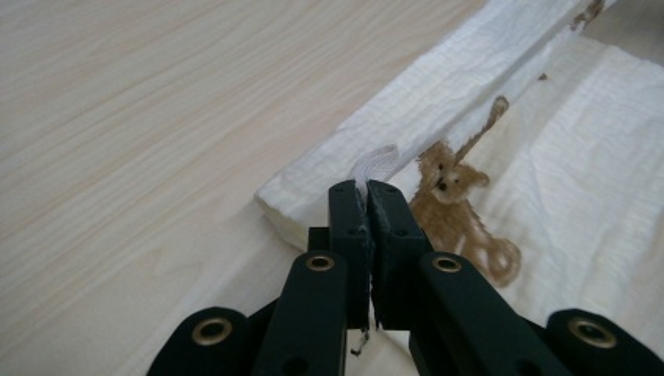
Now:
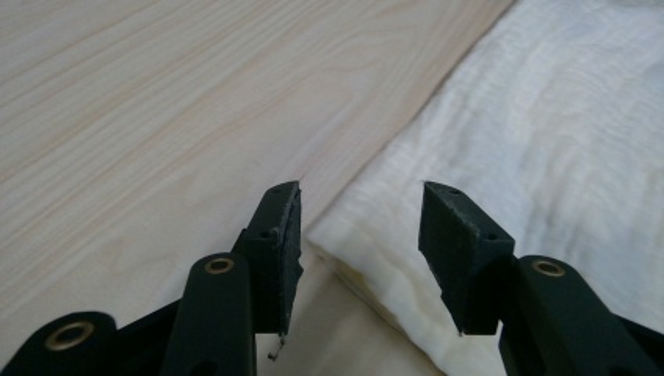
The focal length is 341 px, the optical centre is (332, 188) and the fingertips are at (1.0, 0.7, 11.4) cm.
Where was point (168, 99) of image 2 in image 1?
[202, 135]
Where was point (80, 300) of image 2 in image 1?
[124, 297]
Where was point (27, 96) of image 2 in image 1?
[90, 130]
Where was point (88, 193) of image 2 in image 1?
[135, 210]
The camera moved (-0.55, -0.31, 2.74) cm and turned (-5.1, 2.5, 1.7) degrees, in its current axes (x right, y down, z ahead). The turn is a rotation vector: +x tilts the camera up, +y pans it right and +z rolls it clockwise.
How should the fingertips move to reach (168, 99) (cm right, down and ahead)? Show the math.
Match in image 1: (202, 135)
Lens distortion: small, but the point shifts too little to triangulate reliably
Depth ≈ 17.2 cm
Right of the camera = (x − centre x) × depth ÷ focal length = (168 − 332) × 17.2 ÷ 341 = -8.3 cm
Down from the camera = (y − centre y) × depth ÷ focal length = (99 − 188) × 17.2 ÷ 341 = -4.5 cm
Offset = (right, down, depth) − fingertips = (-8.3, -4.5, 17.2) − (1.0, 0.7, 11.4) = (-9.3, -5.2, 5.8) cm
Between the fingers? no
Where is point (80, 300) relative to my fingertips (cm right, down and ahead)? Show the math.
Match in image 1: (124, 297)
Lens distortion: small
With the camera's turn undone = (124, 297) rotated by (5.1, -2.5, -1.7) degrees = (112, 273)
Disparity in x = 112 − 80 = 32 px
Pixels from centre = 112 − 332 = -220 px
Depth = (focal length × move right − pixels from centre × move ahead) ÷ disparity = (341 × (-0.55) − (-220) × 2.74) ÷ 32 = (-187.55 − (-602.8)) ÷ 32 = 415.25 ÷ 32 = 13.0 cm
Right of the camera = (x − centre x) × depth ÷ focal length = (80 − 332) × 13.0 ÷ 341 = -9.6 cm
Down from the camera = (y − centre y) × depth ÷ focal length = (300 − 188) × 13.0 ÷ 341 = 4.3 cm
Offset = (right, down, depth) − fingertips = (-9.6, 4.3, 13.0) − (1.0, 0.7, 11.4) = (-10.6, 3.6, 1.6) cm
Between the fingers? no
